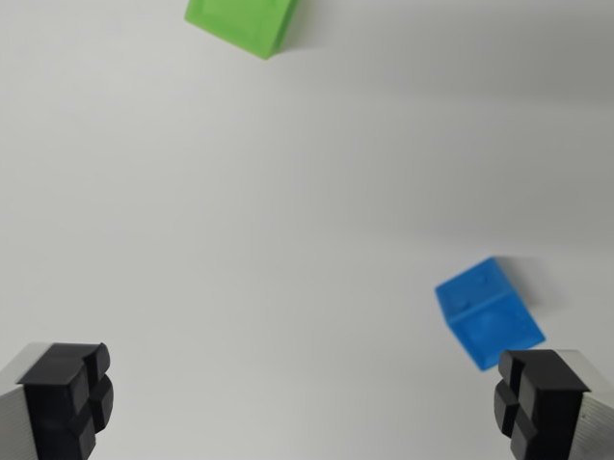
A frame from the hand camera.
1. Find out if the green cube at 244,22 is farther than 10 centimeters from the camera
Return JSON.
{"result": true}
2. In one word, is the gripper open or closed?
Open
3. From the camera's point of view, is the blue cube at 488,311 more than 73 centimeters away? Return JSON.
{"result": false}
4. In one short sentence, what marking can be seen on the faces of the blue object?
It has faint rounded marks on its faces.
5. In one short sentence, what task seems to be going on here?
The gripper seems to be getting ready to pick up or move colored blocks.
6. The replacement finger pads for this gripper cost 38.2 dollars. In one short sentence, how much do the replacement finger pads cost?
The replacement finger pads cost 38.2 dollars.
